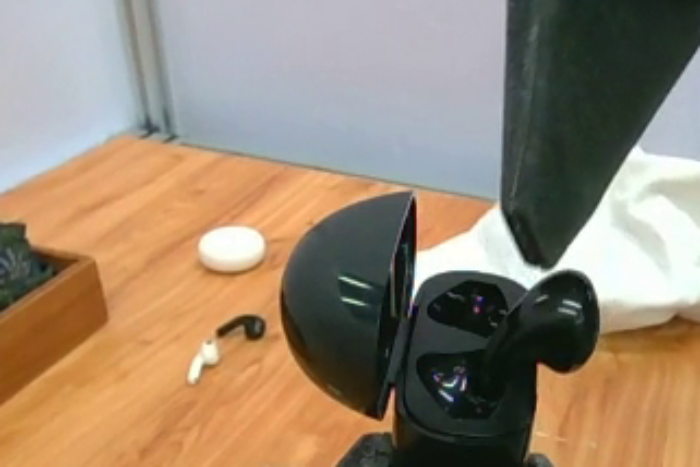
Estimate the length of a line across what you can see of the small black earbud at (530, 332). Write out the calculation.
True size ≈ 1.8 cm
Edge pixels: (484, 348), (598, 310)
Size in pixels = √((598 - 484)² + (348 - 310)²) = 120 px
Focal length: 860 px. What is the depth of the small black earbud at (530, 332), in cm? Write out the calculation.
Distance from the camera = focal length × true size / size in pixels = 860 × 1.8 / 120 = 12.9 cm
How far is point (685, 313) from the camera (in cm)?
58.0
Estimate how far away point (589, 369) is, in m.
0.55
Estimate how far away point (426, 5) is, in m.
0.78
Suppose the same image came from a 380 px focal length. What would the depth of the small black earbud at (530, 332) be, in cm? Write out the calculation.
Distance from the camera = focal length × true size / size in pixels = 380 × 1.8 / 120 = 5.7 cm
